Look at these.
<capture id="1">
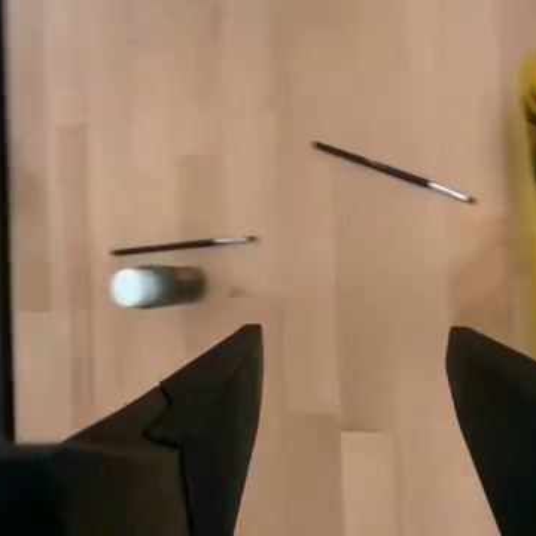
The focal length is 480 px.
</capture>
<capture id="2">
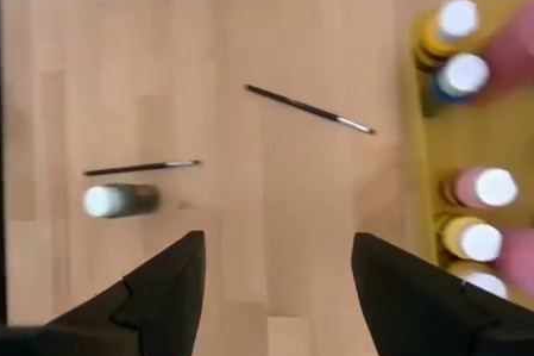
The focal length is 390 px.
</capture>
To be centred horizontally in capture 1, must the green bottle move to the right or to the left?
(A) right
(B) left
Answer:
A
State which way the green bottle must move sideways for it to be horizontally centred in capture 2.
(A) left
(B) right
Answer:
B
